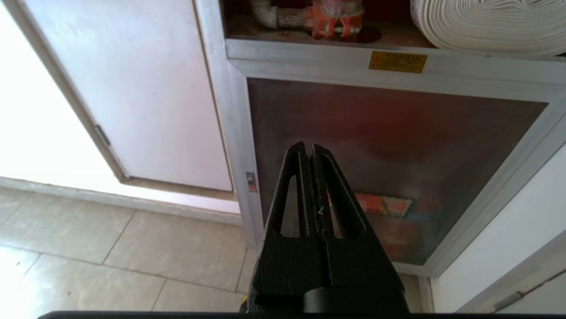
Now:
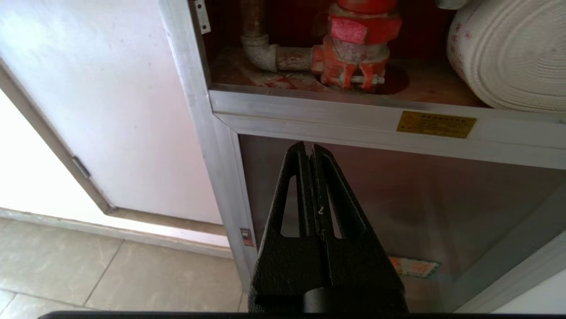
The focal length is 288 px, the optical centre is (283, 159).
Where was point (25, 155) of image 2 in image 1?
[53, 124]
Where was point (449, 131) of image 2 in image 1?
[408, 68]
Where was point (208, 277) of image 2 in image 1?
[214, 240]
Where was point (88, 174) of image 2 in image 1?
[108, 143]
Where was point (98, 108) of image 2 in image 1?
[122, 76]
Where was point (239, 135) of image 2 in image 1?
[248, 79]
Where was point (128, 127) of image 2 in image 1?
[148, 94]
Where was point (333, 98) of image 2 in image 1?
[320, 43]
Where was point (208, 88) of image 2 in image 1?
[225, 37]
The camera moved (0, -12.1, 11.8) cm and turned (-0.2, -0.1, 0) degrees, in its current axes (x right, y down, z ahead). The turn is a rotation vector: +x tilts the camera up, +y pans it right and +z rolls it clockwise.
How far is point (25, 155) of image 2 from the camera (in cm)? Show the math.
Same point in image 1: (53, 124)
Lens distortion: small
With the camera's turn undone = (53, 124) rotated by (0.2, 0.1, 0) degrees = (54, 123)
Shift in y = 123 - 155 = -32 px
Pixels from centre = 123 - 159 = -36 px
Depth = (focal length * move down - pixels from centre * move ahead) / shift = (288 * (-12.1) - (-36) * 11.8) / (-32) = (-3484.8 - (-424.8)) / (-32) = -3060 / (-32) = 95.6 cm
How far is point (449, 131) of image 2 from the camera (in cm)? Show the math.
Same point in image 1: (408, 68)
Lens distortion: small
With the camera's turn undone = (408, 68) rotated by (0.2, 0.1, 0) degrees = (409, 67)
Shift in y = 67 - 131 = -64 px
Pixels from centre = 67 - 159 = -92 px
Depth = (focal length * move down - pixels from centre * move ahead) / shift = (288 * (-12.1) - (-92) * 11.8) / (-64) = (-3484.8 - (-1085.6)) / (-64) = -2399.2 / (-64) = 37.5 cm
